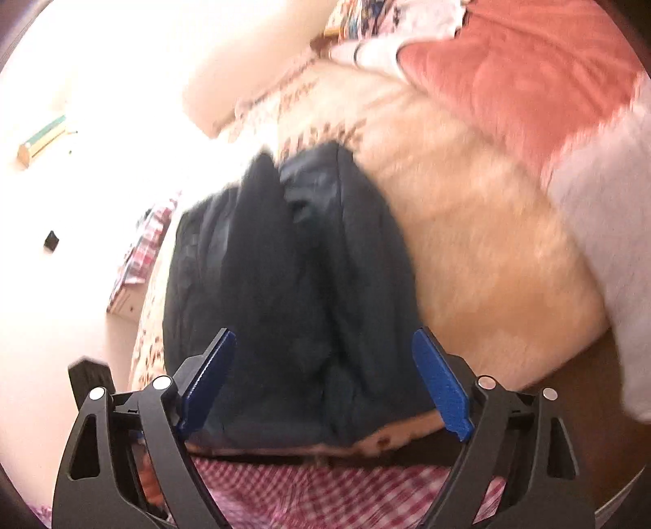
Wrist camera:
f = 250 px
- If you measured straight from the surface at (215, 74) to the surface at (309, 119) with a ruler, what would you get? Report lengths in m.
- Measured point to point, the surface at (215, 74) and the surface at (309, 119) are 1.490 meters apart.
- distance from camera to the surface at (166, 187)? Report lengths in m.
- From where the picture was taken, the surface at (166, 187) is about 1.881 meters away.
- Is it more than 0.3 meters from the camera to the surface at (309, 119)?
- yes
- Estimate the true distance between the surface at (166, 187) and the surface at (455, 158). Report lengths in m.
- Taking depth into account, the surface at (166, 187) and the surface at (455, 158) are 2.354 meters apart.
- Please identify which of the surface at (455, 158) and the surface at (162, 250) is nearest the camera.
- Comparing how far the surface at (455, 158) and the surface at (162, 250) are from the camera, the nearer is the surface at (455, 158).
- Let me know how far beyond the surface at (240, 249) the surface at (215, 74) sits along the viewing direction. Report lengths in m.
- Subtracting the depth of the surface at (240, 249) from that of the surface at (215, 74) gives 1.128 meters.
